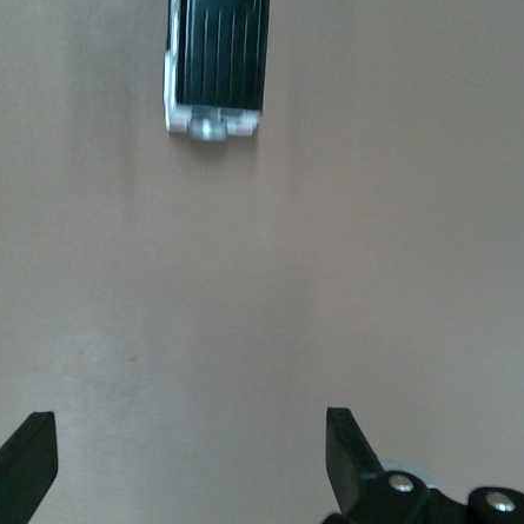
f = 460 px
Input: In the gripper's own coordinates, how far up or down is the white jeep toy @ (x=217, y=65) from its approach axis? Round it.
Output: up: 6 in
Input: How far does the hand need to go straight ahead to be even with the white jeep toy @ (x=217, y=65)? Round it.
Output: 3 in
